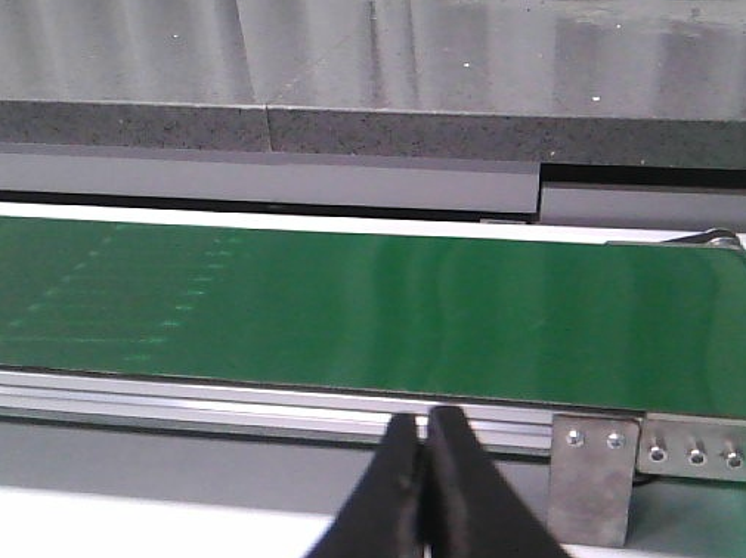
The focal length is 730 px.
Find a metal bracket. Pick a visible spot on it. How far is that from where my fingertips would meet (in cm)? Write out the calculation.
Where the fingertips would meet: pixel (437, 465), depth ~ 11.7 cm
Metal bracket: pixel (593, 446), depth ~ 29.5 cm
Forward = object depth - fingertip depth = 29.5 - 11.7 = 17.8 cm
Right of the fingertips ~ 6.7 cm
Down from the fingertips ~ 4.1 cm
Total distance = sqrt(forward**2 + right**2 + down**2) = sqrt(17.8**2 + 6.7**2 + 4.1**2) = 19.5 cm
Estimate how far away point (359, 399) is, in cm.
30.4
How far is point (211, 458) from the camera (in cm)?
37.2
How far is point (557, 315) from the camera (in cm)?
35.6
